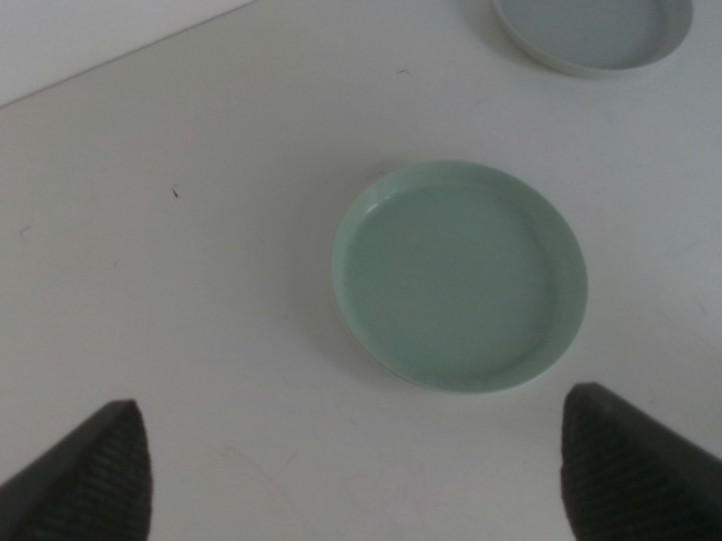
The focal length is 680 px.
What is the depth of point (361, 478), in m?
0.448
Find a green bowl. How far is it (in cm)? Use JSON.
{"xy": [461, 268], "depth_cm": 52.8}
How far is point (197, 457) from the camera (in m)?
0.449
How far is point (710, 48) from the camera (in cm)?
64.9
